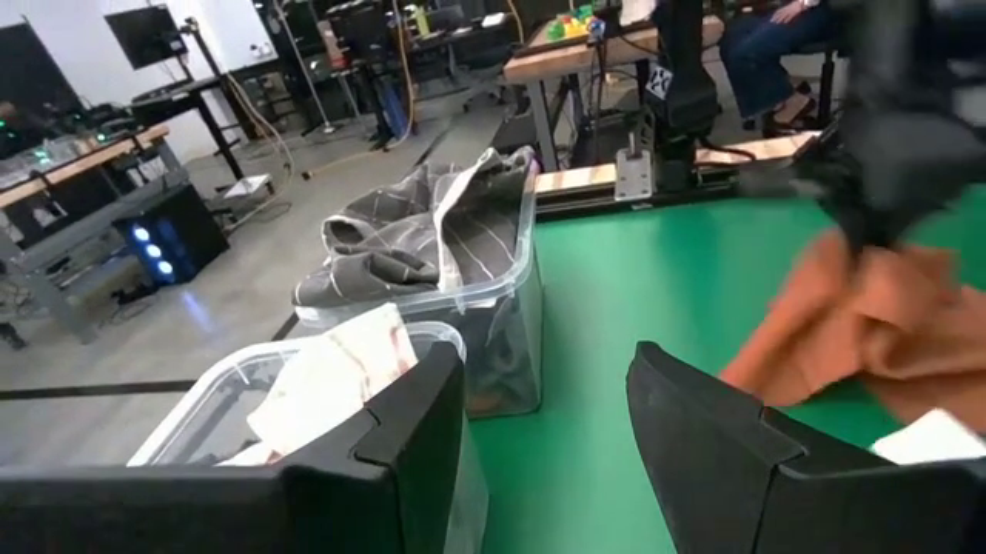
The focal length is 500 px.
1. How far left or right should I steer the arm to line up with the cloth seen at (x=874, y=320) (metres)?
0.26 to the right
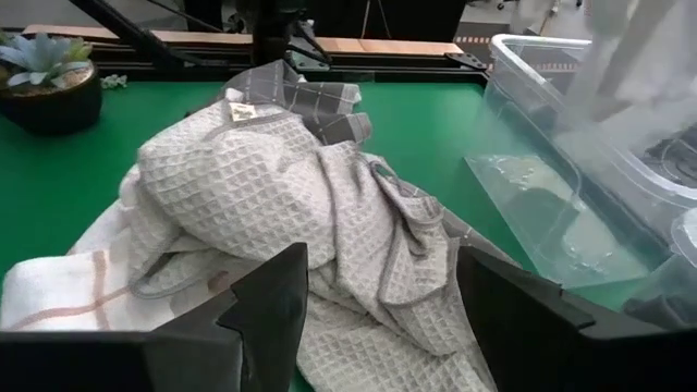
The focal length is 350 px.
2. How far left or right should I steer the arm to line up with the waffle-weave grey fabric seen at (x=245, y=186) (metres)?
0.07 to the left
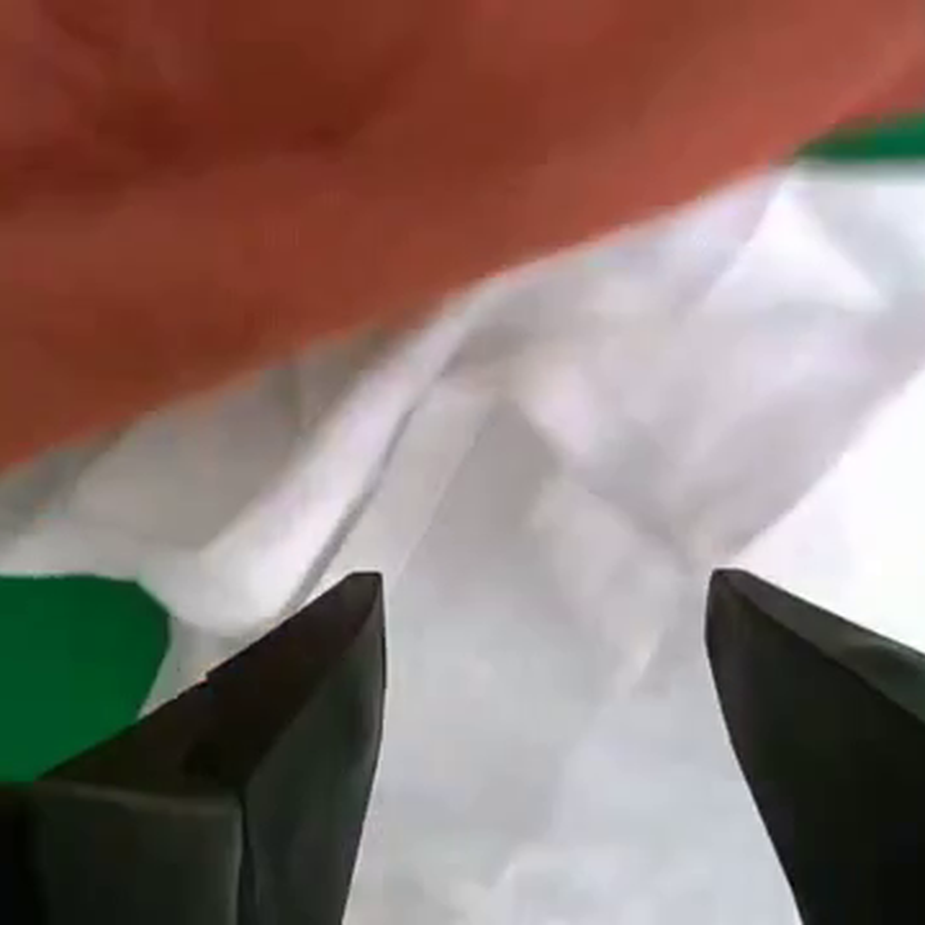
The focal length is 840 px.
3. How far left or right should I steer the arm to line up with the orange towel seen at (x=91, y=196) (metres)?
0.06 to the left
